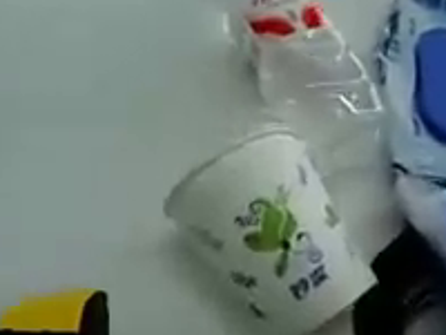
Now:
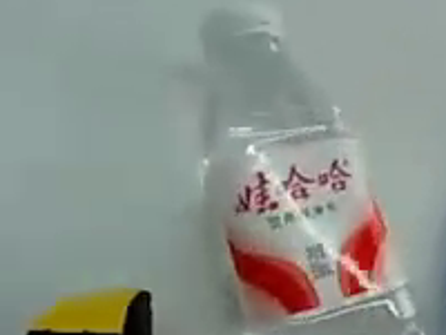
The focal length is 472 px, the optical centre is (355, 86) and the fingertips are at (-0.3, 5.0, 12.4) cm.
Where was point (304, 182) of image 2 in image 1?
out of view
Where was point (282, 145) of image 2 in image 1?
out of view
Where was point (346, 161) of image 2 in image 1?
out of view
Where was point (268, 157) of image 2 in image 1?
out of view
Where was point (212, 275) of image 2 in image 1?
[236, 77]
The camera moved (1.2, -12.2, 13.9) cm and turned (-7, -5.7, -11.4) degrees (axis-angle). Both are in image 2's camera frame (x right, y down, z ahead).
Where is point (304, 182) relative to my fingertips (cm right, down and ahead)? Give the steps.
In image 1: out of view, so can't triangulate
Estimated depth ≈ 13.1 cm
Right of the camera = (x − centre x) × depth ÷ focal length = (304 − 355) × 13.1 ÷ 472 = -1.4 cm
Down from the camera = (y − centre y) × depth ÷ focal length = (182 − 86) × 13.1 ÷ 472 = 2.7 cm
From the fingertips = (right, down, depth) − fingertips = (-1.4, 2.7, 13.1) − (-0.3, 5.0, 12.4) = (-1.1, -2.3, 0.7) cm
Between the fingers? no
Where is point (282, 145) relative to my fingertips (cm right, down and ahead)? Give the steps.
In image 1: out of view, so can't triangulate
Estimated depth ≈ 13.6 cm
Right of the camera = (x − centre x) × depth ÷ focal length = (282 − 355) × 13.6 ÷ 472 = -2.1 cm
Down from the camera = (y − centre y) × depth ÷ focal length = (145 − 86) × 13.6 ÷ 472 = 1.7 cm
From the fingertips = (right, down, depth) − fingertips = (-2.1, 1.7, 13.6) − (-0.3, 5.0, 12.4) = (-1.8, -3.3, 1.2) cm
Between the fingers? no
